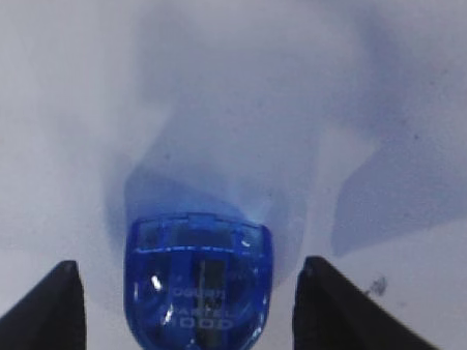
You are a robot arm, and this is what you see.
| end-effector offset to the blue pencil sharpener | 3 millimeters to the right / 6 millimeters down / 0 millimeters forward |
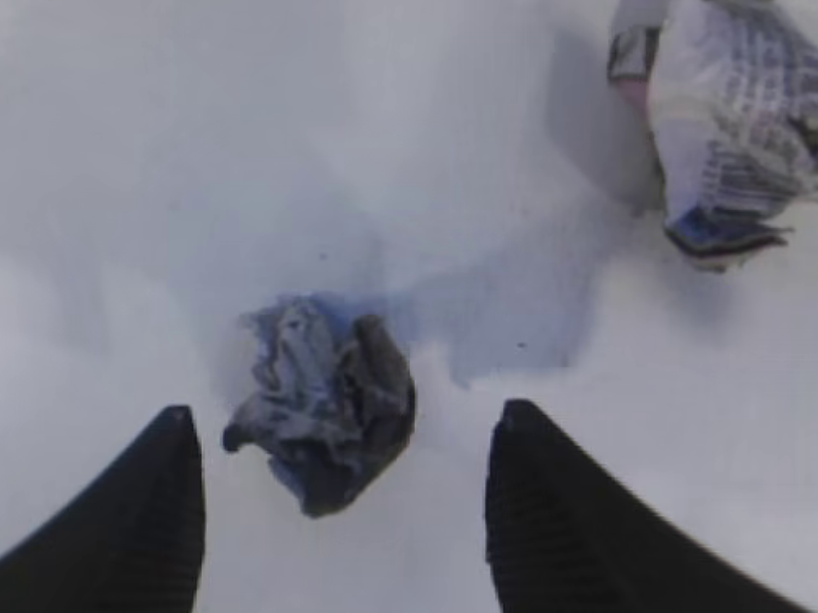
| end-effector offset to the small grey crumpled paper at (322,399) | 2 millimeters to the left / 5 millimeters up / 1 millimeter forward |
